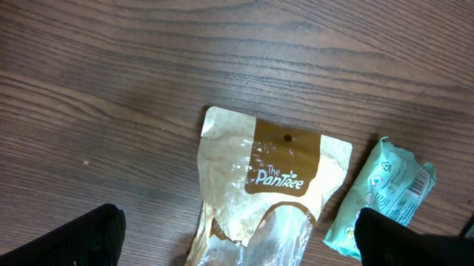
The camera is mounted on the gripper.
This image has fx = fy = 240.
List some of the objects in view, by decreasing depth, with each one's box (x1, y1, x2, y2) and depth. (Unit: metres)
light teal plastic packet: [324, 137, 436, 260]; 0.234 m
brown and white pouch: [186, 107, 352, 266]; 0.207 m

